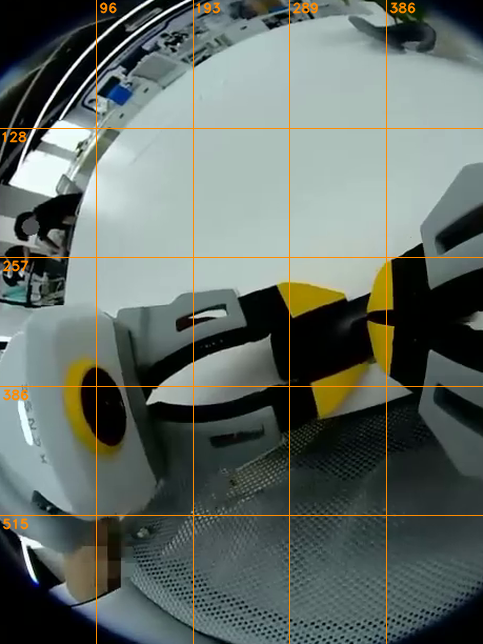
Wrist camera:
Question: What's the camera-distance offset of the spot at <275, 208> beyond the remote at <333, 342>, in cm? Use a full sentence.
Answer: From the camera, the spot at <275, 208> is more distant than the remote at <333, 342> by 5.3 cm.

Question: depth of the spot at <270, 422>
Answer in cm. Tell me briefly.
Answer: The spot at <270, 422> sits 10.1 cm from the camera.

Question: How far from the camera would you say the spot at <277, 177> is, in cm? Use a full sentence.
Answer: Along the camera's viewing axis, the spot at <277, 177> is 17.7 cm out.

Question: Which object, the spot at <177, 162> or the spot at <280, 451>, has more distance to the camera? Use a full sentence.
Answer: Between the spot at <177, 162> and the spot at <280, 451>, the one lying at greater depth is the spot at <177, 162>.

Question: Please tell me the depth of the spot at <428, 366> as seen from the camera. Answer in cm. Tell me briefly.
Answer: The depth of the spot at <428, 366> is 4.6 cm.

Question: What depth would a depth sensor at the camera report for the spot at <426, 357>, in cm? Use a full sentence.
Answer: The camera is separated from the spot at <426, 357> by 5.0 cm.

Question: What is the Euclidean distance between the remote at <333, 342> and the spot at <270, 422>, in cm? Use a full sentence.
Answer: Measured in 3D, the distance from the remote at <333, 342> to the spot at <270, 422> is 6.0 cm.

